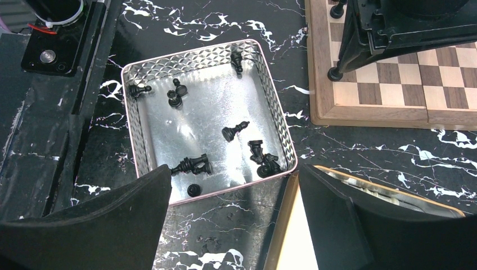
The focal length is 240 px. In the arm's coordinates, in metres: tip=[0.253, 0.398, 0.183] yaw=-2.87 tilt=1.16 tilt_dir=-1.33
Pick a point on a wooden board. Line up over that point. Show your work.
Wooden board: at (413, 90)
Where the gripper would land: (229, 185)
Error right in the picture ≈ 0.243 m
Error up in the picture ≈ 0.122 m
Picture right, in the arm's axes = (cos(yaw), sin(yaw)) = (cos(-2.87), sin(-2.87)) = (-0.963, -0.268)
Picture up, in the arm's axes = (-sin(yaw), cos(yaw)) = (0.268, -0.963)
Move = error right × picture right + error up × picture up = 0.243 × (-0.963, -0.268) + 0.122 × (0.268, -0.963) = (-0.201, -0.183) m
New position = tip + move = (0.253, 0.398) + (-0.201, -0.183) = (0.052, 0.215) m
Length of the move = √((-0.201)² + (-0.183)²) = 0.272 m
Already lined up (within 0.02 m)? 0.272 ≥ 0.02, so no
